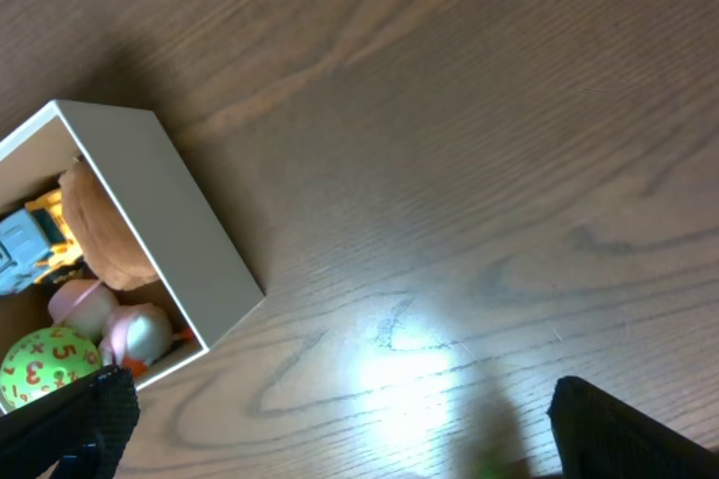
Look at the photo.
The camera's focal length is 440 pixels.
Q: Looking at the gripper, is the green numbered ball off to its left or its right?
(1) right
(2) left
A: (2) left
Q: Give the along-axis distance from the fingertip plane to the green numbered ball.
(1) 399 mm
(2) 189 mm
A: (2) 189 mm
